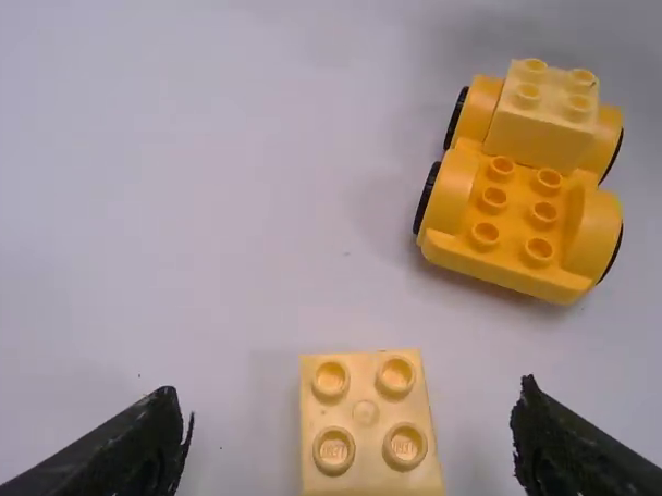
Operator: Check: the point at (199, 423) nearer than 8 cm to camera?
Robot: no
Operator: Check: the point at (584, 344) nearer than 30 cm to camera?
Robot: yes
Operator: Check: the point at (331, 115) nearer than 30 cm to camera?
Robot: yes
